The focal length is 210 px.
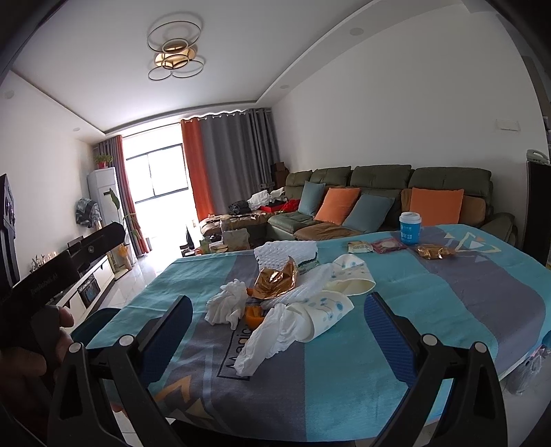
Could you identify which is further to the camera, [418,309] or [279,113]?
[279,113]

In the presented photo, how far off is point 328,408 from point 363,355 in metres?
0.084

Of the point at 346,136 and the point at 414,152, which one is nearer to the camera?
the point at 414,152

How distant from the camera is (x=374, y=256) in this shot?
1.523ft

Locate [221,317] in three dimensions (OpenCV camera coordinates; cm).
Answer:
(-9.0, 13.0, 32.0)

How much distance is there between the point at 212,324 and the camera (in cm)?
31.6

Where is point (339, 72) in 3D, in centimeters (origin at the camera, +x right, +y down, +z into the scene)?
(81.5, -217.3, 205.3)

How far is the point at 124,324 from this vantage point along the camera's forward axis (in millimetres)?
310

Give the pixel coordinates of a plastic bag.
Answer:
[527, 371]

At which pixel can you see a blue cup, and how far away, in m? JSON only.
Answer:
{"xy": [410, 229], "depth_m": 0.466}

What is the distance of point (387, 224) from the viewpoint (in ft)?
5.759

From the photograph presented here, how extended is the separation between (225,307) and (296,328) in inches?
5.48

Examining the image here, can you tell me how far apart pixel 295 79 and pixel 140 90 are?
232.8 centimetres

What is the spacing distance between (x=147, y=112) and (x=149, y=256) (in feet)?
8.371

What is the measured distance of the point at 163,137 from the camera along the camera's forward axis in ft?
11.087

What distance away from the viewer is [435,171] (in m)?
1.334

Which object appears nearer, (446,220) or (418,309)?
(418,309)

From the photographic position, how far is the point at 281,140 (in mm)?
3930

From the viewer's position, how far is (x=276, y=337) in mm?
239
